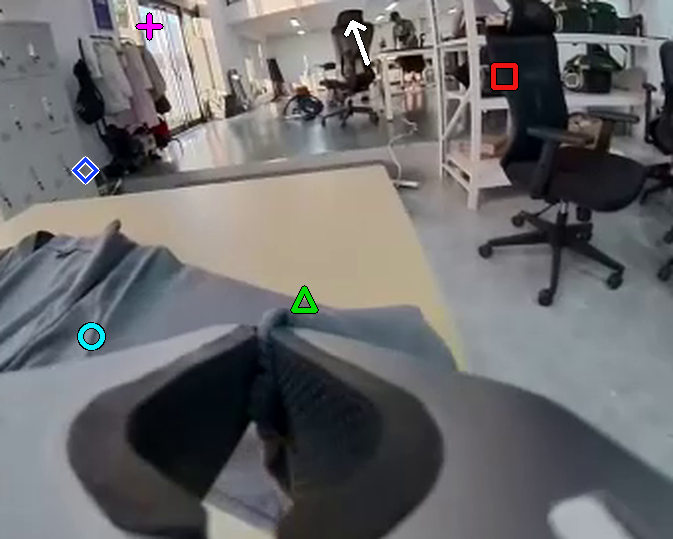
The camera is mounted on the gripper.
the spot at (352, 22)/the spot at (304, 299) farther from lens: The spot at (352, 22)
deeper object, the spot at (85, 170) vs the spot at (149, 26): The spot at (149, 26)
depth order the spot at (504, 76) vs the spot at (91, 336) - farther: The spot at (504, 76)
